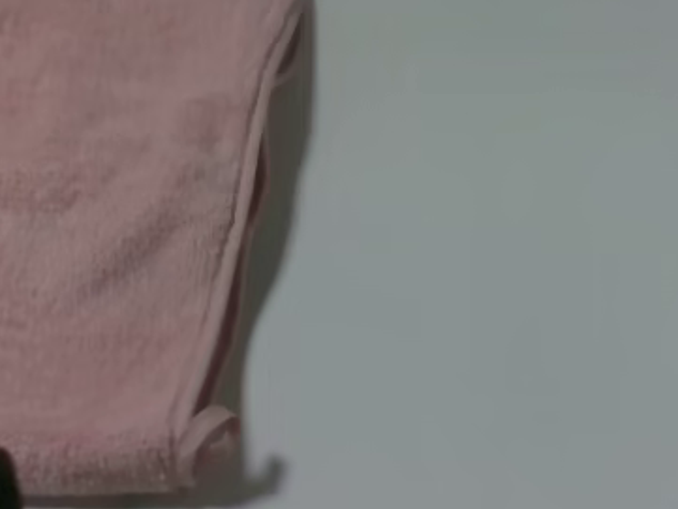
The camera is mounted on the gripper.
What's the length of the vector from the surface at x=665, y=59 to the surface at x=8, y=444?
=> roughly 13.8 in
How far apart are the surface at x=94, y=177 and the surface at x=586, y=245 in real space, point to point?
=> roughly 8.3 in
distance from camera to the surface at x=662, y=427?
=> roughly 16.6 in
